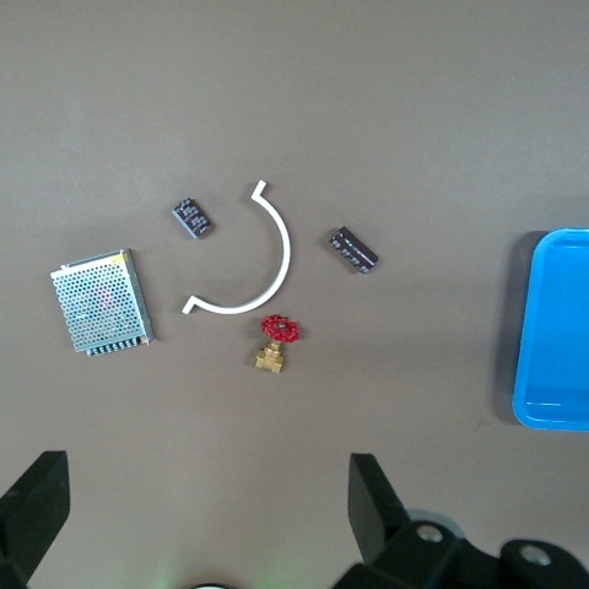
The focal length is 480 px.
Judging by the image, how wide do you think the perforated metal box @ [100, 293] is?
Around 0.105 meters
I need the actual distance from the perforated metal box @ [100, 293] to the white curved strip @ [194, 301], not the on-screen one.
Around 0.122 meters
